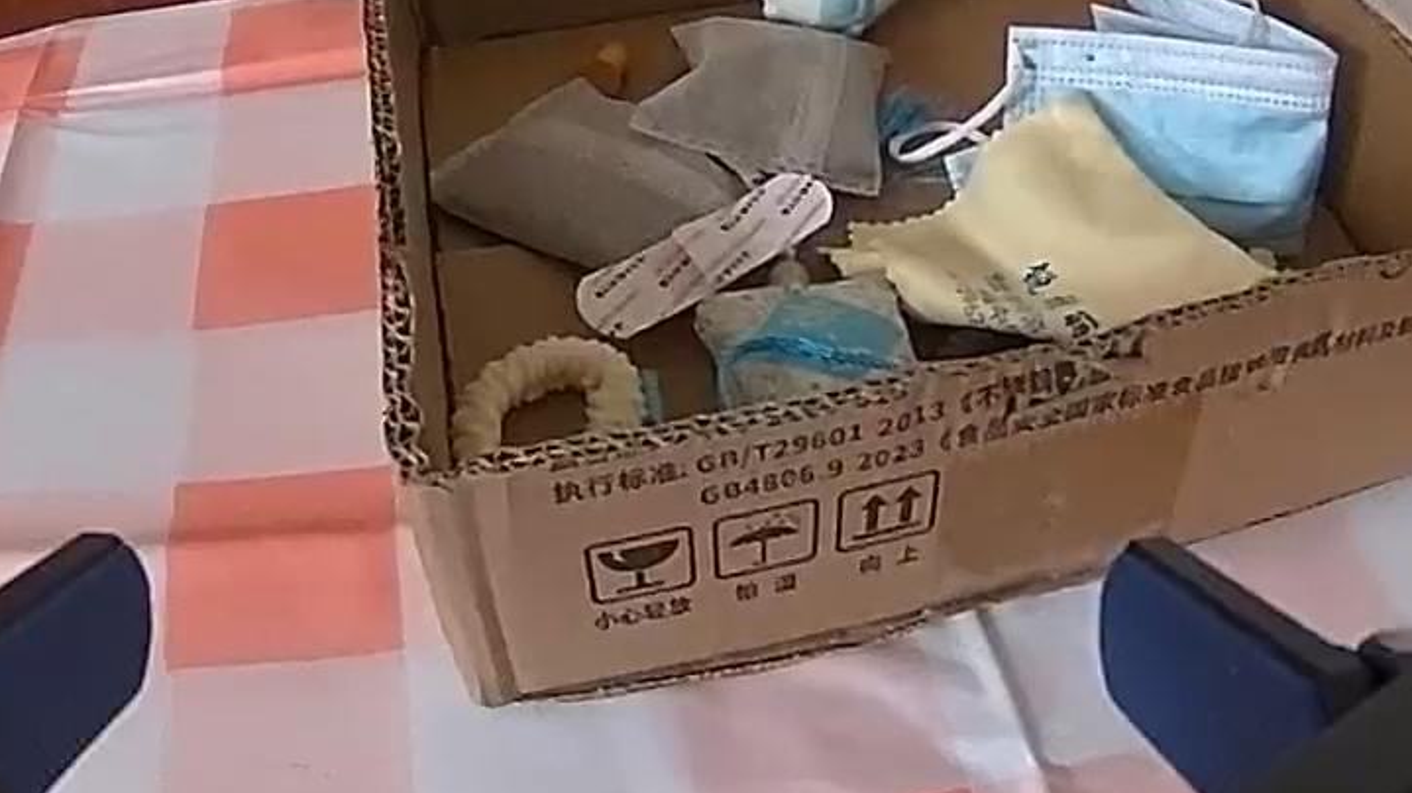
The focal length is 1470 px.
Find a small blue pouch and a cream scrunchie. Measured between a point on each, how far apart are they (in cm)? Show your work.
Small blue pouch: pixel (812, 340), depth ~ 32.4 cm
Cream scrunchie: pixel (548, 373), depth ~ 33.5 cm
Offset in the image plane ~ 6.0 cm
Depth offset = 33.5 - 32.4 = 1.1 cm
Straight-line distance = sqrt(offset in the image plane**2 + depth offset**2) = sqrt(6.0**2 + 1.1**2) = 6.1 cm
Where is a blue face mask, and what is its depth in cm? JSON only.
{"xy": [1200, 110], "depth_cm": 35.2}
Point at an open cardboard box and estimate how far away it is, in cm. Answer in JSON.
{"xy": [1033, 477], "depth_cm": 27.8}
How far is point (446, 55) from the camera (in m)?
0.469
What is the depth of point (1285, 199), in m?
0.348
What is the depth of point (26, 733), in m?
0.111
